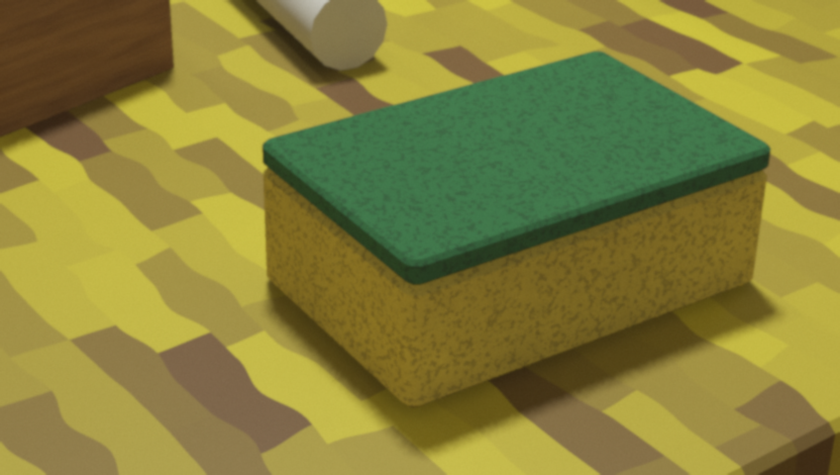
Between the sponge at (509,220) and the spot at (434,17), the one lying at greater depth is the spot at (434,17).
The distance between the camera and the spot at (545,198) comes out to 0.353 m.
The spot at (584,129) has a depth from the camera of 0.382 m.
